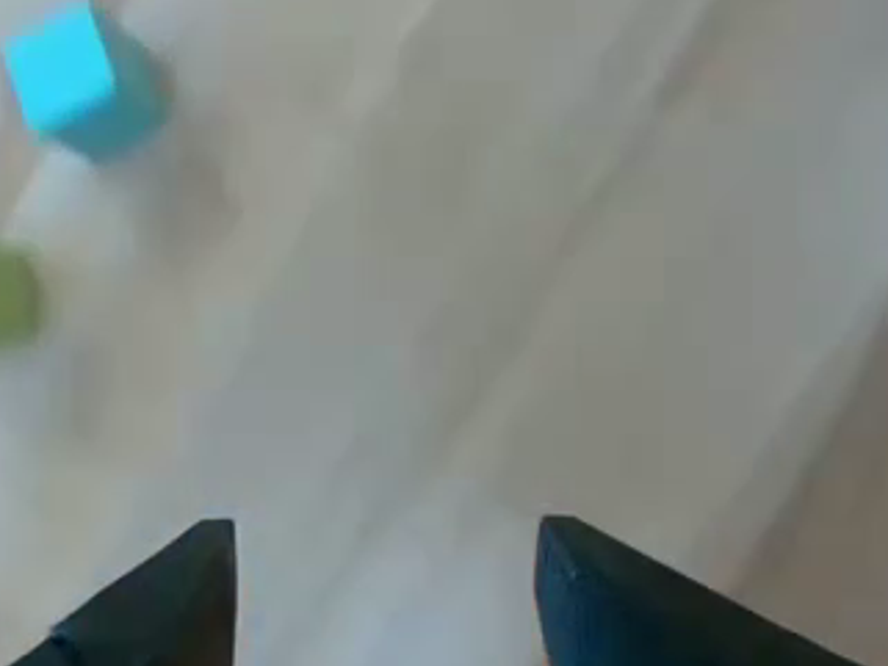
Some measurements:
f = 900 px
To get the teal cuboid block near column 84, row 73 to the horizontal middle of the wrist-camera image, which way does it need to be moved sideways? right
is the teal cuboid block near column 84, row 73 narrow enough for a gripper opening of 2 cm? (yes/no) no
